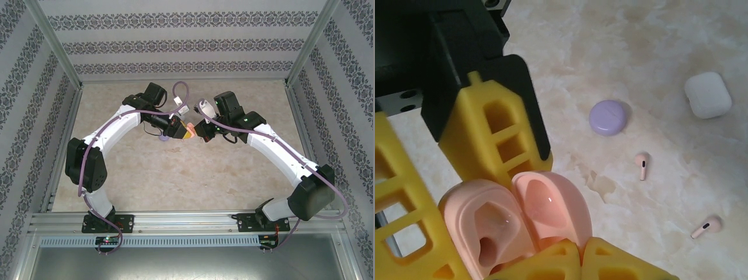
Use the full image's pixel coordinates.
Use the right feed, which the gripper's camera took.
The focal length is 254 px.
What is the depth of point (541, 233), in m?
0.089
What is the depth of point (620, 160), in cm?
32.6
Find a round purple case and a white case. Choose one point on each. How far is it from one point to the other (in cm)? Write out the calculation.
Round purple case: pixel (608, 117), depth ≈ 32.8 cm
White case: pixel (707, 94), depth ≈ 30.5 cm
Offset in the image plane ≈ 12.1 cm
Depth offset = 32.8 - 30.5 = 2.3 cm
Distance = sqrt(offset in the image plane^2 + depth offset^2) = sqrt(12.1^2 + 2.3^2) = 12.3 cm
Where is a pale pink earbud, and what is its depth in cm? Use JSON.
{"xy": [642, 165], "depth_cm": 30.5}
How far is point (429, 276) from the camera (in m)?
0.072
